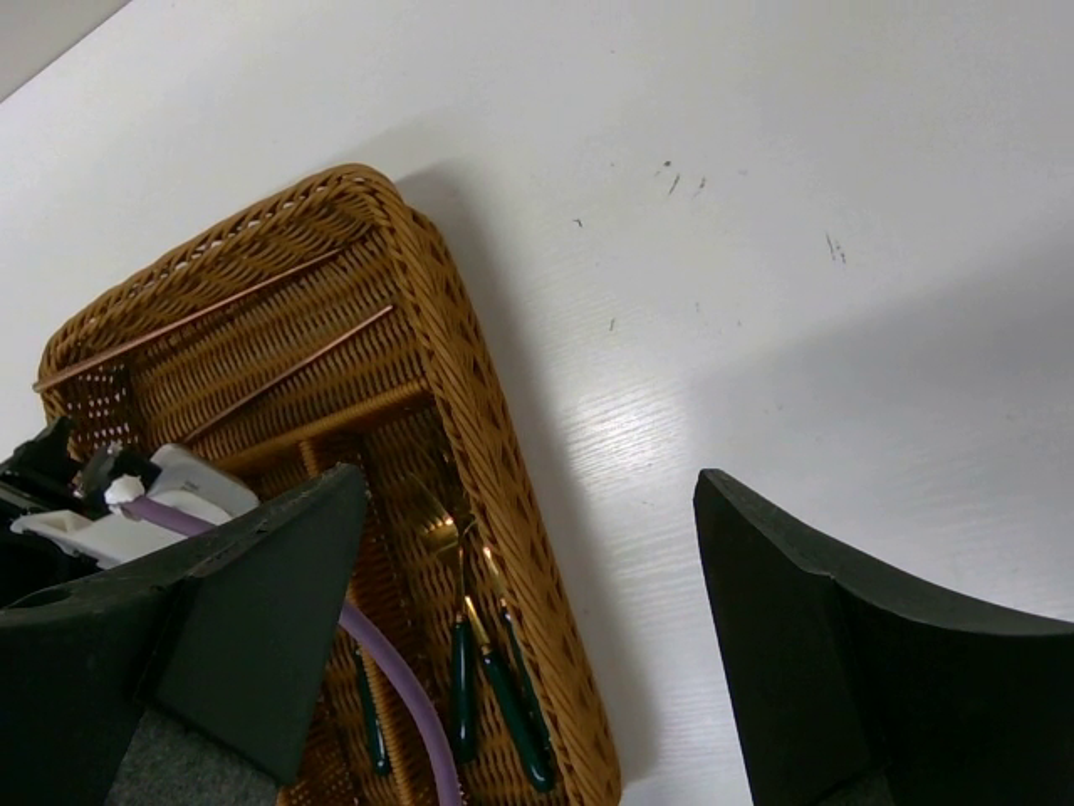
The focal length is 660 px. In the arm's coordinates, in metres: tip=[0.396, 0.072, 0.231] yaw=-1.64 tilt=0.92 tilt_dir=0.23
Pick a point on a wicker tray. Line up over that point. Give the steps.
Wicker tray: at (405, 402)
Where the gripper would land: (690, 433)
Gap right in the image ~ -0.139 m
Gap up in the image ~ 0.016 m
Image right, in the arm's axes = (cos(yaw), sin(yaw)) = (cos(-1.64), sin(-1.64)) = (-0.069, -0.998)
Image up, in the arm's axes = (-sin(yaw), cos(yaw)) = (0.998, -0.069)
Move = gap right * image right + gap up * image up = -0.139 * (-0.069, -0.998) + 0.016 * (0.998, -0.069) = (0.026, 0.138) m
Goal = tip + move = (0.396, 0.072) + (0.026, 0.138) = (0.422, 0.210) m
Distance to move = sqrt(0.026**2 + 0.138**2) = 0.140 m
Lined up already (within 0.02 m)? 0.140 >= 0.02, so no
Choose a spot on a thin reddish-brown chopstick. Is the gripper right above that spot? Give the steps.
Thin reddish-brown chopstick: at (125, 348)
Where the gripper would land: (690, 433)
Gap right in the image ~ -0.332 m
Gap up in the image ~ 0.048 m
Image right, in the arm's axes = (cos(yaw), sin(yaw)) = (cos(-1.64), sin(-1.64)) = (-0.069, -0.998)
Image up, in the arm's axes = (-sin(yaw), cos(yaw)) = (0.998, -0.069)
Move = gap right * image right + gap up * image up = -0.332 * (-0.069, -0.998) + 0.048 * (0.998, -0.069) = (0.071, 0.328) m
Goal = tip + move = (0.396, 0.072) + (0.071, 0.328) = (0.467, 0.400) m
Distance to move = sqrt(0.071**2 + 0.328**2) = 0.336 m
Lined up (within 0.02 m)? 0.336 >= 0.02, so no
